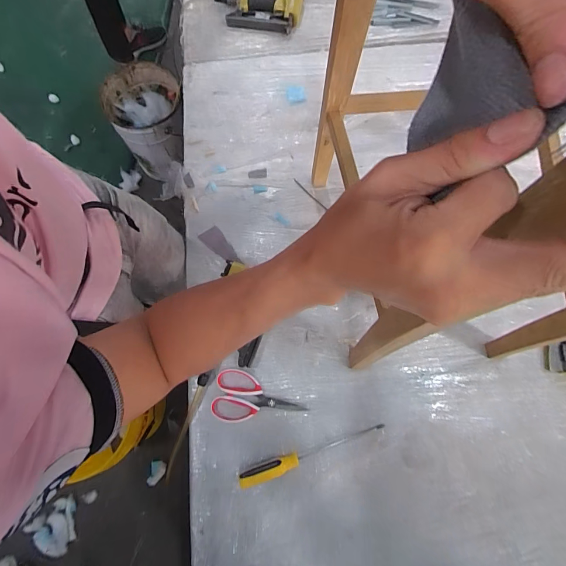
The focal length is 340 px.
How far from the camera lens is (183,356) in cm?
30.8

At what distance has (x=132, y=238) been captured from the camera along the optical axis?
0.609m

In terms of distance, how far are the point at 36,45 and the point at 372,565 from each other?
2462 millimetres

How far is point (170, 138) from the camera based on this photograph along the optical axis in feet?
4.041

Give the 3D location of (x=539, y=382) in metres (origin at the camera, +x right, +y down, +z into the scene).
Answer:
(0.519, 0.200, 0.684)

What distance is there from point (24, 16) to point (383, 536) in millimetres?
2645

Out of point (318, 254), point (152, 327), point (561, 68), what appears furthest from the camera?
point (152, 327)

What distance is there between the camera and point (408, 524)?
61.8 cm

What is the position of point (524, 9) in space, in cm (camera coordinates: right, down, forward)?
(9.0, -10.2, 12.6)

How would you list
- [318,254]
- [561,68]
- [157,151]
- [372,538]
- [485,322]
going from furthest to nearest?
[157,151] > [485,322] > [372,538] > [318,254] > [561,68]

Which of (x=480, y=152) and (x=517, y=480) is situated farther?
(x=517, y=480)

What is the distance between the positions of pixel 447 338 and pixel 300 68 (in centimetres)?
76.0

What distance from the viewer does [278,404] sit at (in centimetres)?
67.2

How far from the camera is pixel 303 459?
0.640m

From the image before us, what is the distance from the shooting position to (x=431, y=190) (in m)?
0.165

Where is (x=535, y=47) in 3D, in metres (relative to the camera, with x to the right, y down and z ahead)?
(0.097, -0.090, 0.130)

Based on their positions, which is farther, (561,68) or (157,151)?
(157,151)

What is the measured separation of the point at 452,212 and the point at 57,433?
25.8 cm

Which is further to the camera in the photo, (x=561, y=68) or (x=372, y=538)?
(x=372, y=538)

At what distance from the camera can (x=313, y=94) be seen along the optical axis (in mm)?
862

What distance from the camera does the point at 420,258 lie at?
14.8 centimetres

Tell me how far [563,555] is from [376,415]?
37.9 cm

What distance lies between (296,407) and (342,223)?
0.564 metres
